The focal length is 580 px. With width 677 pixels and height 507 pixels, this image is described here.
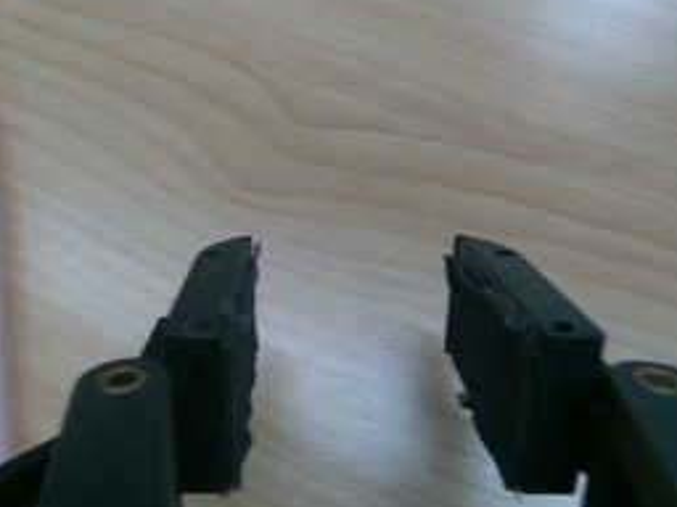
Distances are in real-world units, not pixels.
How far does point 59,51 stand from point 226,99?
0.058 metres

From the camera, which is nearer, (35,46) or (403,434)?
(403,434)

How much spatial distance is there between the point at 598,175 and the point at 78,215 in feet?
0.433

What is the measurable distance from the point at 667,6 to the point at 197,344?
0.179 metres

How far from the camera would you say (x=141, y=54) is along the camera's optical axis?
0.557 feet

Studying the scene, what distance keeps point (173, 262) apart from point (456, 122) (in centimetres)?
8.3

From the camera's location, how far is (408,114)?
0.157m

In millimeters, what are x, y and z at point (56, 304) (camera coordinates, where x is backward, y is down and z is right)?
(-131, 12, -66)

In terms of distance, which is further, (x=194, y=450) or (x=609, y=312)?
(x=609, y=312)

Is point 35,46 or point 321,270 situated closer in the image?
point 321,270

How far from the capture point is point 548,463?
76mm

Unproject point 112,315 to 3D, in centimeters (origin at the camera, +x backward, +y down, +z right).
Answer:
(-13.0, 1.4, -5.2)

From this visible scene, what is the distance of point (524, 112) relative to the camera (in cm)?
15.7

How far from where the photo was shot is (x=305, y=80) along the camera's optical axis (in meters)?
0.164

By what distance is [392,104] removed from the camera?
6.27 inches

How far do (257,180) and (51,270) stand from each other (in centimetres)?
5.5

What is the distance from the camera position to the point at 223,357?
0.233ft

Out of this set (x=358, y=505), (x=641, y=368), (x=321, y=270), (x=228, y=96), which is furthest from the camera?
(x=228, y=96)

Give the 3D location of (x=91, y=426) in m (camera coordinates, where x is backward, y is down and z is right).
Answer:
(-0.059, 0.018, -0.026)

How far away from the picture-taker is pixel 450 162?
5.90 inches

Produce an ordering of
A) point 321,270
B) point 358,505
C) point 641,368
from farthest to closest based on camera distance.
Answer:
point 321,270
point 358,505
point 641,368

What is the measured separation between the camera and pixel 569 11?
0.176m
